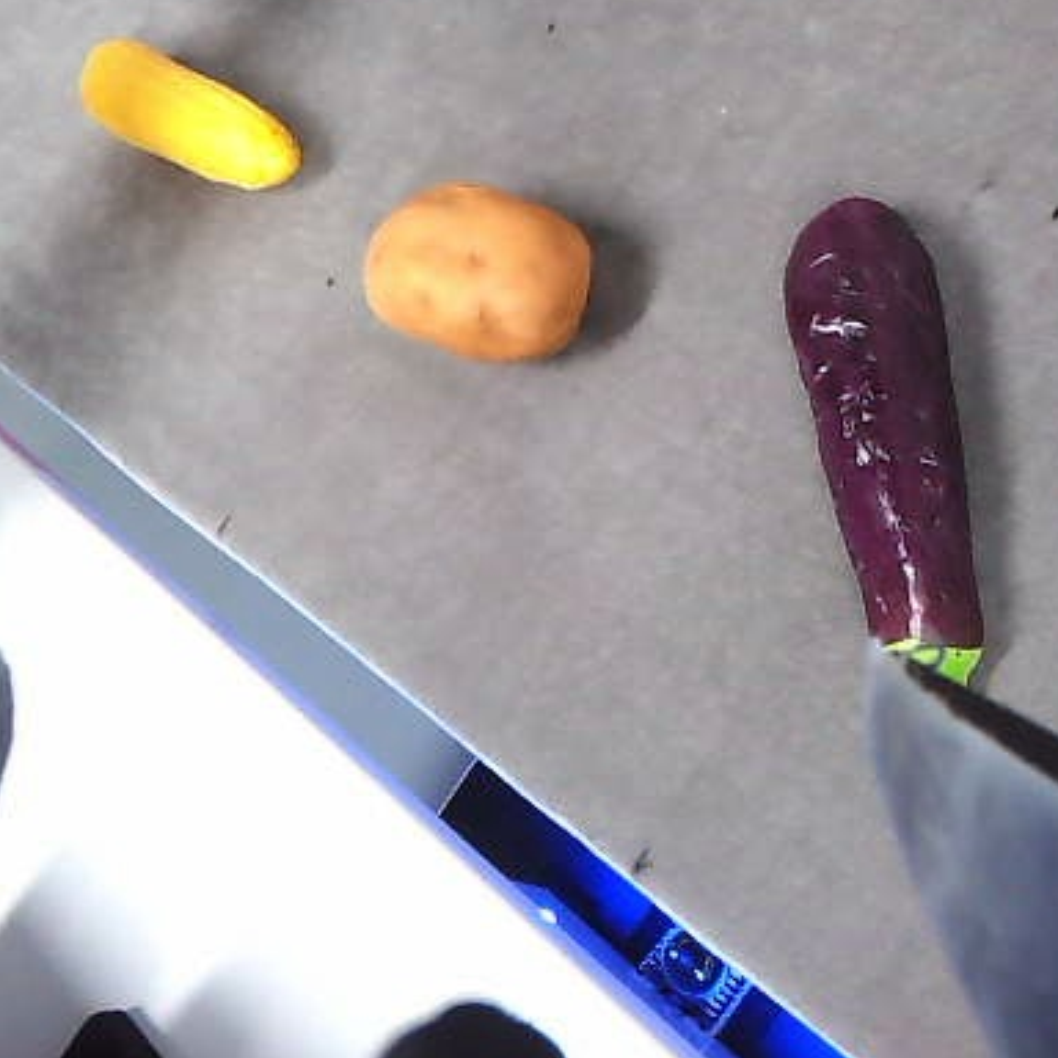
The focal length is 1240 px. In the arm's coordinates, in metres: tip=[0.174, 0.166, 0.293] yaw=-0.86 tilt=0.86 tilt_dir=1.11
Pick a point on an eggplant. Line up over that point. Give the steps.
Eggplant: at (861, 279)
Where the gripper would land: (835, 868)
Error right in the image ≈ 0.033 m
Error up in the image ≈ 0.168 m
Image right, in the arm's axes = (cos(yaw), sin(yaw)) = (cos(-0.86), sin(-0.86)) = (0.652, -0.758)
Image up, in the arm's axes = (-sin(yaw), cos(yaw)) = (0.758, 0.652)
Move = error right × image right + error up × image up = 0.033 × (0.652, -0.758) + 0.168 × (0.758, 0.652) = (0.149, 0.085) m
New position = tip + move = (0.174, 0.166) + (0.149, 0.085) = (0.323, 0.251) m
Length of the move = √(0.149² + 0.085²) = 0.172 m
Lined up to begin with (within 0.02 m)? 0.172 ≥ 0.02, so no
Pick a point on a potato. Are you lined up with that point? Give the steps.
Potato: at (475, 271)
Where the gripper would land: (835, 868)
Error right in the image ≈ -0.092 m
Error up in the image ≈ 0.195 m
Image right, in the arm's axes = (cos(yaw), sin(yaw)) = (cos(-0.86), sin(-0.86)) = (0.652, -0.758)
Image up, in the arm's axes = (-sin(yaw), cos(yaw)) = (0.758, 0.652)
Move = error right × image right + error up × image up = -0.092 × (0.652, -0.758) + 0.195 × (0.758, 0.652) = (0.088, 0.197) m
New position = tip + move = (0.174, 0.166) + (0.088, 0.197) = (0.262, 0.363) m
Length of the move = √(0.088² + 0.197²) = 0.216 m
Lined up (within 0.02 m)? 0.216 ≥ 0.02, so no
